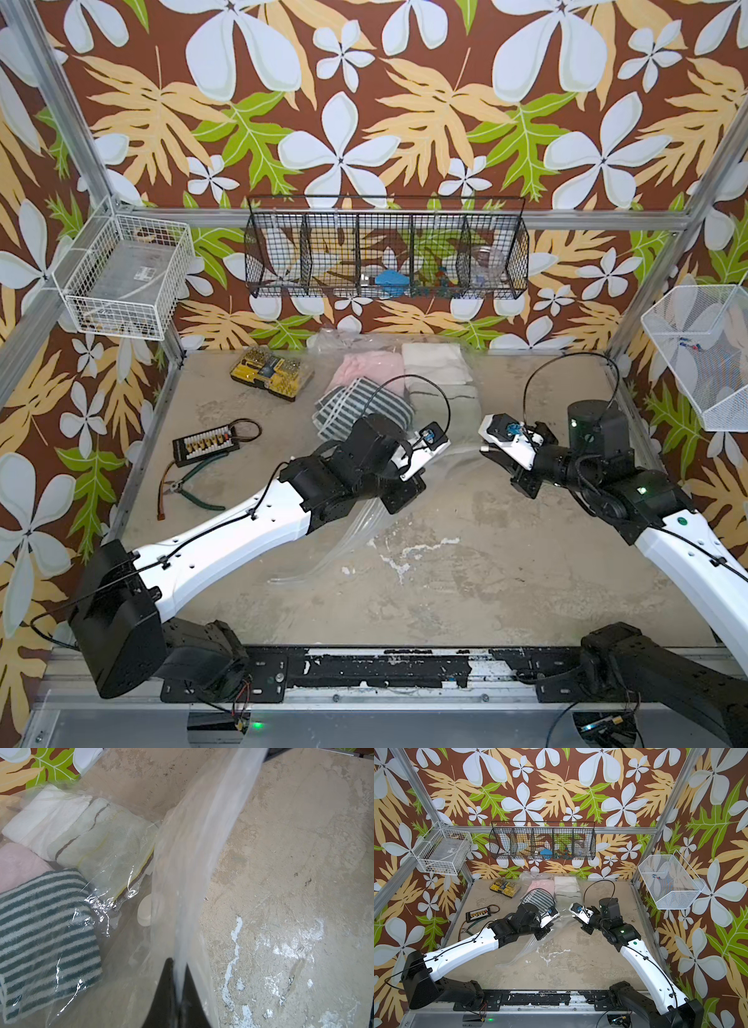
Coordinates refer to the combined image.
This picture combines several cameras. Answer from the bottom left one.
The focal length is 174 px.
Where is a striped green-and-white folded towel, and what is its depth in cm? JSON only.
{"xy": [32, 933], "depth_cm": 26.7}
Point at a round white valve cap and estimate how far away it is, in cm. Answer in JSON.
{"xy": [144, 911], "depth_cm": 31.6}
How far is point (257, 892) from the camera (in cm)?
30.4
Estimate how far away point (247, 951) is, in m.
0.271
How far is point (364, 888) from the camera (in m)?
0.284
